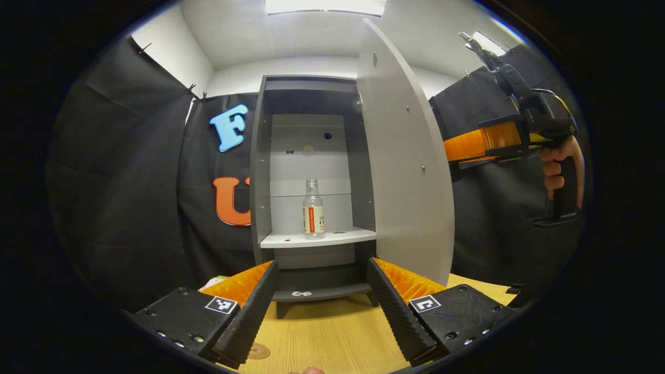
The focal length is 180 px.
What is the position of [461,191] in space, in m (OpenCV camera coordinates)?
(0.805, 0.039, 0.907)

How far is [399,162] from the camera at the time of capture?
1.197 feet

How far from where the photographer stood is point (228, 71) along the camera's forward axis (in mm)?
1502

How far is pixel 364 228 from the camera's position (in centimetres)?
61.0

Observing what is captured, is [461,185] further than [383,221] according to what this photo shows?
Yes

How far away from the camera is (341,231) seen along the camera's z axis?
2.154ft

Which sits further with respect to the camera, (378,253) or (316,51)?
(316,51)

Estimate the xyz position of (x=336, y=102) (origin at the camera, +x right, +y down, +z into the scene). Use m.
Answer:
(0.021, -0.398, 0.664)

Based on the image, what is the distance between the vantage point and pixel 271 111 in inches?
27.73

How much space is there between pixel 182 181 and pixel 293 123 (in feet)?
2.42

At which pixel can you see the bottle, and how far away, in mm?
[312, 209], 508 mm

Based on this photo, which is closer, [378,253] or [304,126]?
[378,253]

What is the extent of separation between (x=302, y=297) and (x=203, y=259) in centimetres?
73.5

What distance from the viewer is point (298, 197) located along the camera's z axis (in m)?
0.73

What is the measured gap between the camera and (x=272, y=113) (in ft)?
2.44

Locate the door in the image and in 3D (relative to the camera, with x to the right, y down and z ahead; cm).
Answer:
[401, 165], at (14.8, -5.2, 36.3)

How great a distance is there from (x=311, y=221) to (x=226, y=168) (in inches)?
26.93

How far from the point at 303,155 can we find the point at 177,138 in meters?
0.80

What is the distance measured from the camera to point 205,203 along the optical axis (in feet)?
2.60
